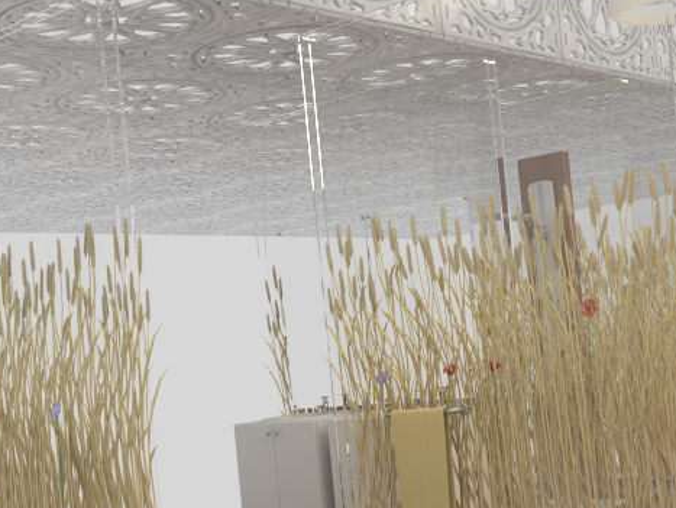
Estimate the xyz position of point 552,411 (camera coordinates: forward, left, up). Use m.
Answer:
(5.09, -0.85, -0.63)

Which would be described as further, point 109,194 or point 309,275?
point 309,275

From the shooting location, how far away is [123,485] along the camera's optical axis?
490 cm

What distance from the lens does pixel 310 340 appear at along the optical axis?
25.0ft

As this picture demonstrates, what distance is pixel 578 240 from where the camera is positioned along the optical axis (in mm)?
5023

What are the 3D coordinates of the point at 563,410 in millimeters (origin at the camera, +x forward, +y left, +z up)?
(5057, -891, -617)

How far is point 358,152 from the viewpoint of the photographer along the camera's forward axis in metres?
5.76

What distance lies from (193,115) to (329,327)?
300cm

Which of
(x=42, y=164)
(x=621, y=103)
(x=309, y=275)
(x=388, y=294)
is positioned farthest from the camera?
(x=309, y=275)

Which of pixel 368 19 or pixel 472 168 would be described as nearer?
pixel 472 168

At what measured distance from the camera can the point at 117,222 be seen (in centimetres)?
492

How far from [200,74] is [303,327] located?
159cm

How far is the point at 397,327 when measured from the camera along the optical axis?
5.61 meters

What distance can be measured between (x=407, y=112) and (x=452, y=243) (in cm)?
61

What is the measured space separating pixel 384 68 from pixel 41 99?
148 cm

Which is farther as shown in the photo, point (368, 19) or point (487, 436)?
point (368, 19)

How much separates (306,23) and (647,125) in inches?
88.1

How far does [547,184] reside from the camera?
512 centimetres

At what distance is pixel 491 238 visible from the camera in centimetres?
529

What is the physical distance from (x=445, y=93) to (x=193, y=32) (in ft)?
5.28

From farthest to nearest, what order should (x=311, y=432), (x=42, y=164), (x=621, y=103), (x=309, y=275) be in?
1. (x=309, y=275)
2. (x=311, y=432)
3. (x=42, y=164)
4. (x=621, y=103)

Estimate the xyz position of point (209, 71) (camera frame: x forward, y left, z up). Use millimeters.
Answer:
(7311, 727, 1021)

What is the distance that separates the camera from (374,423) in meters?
5.69
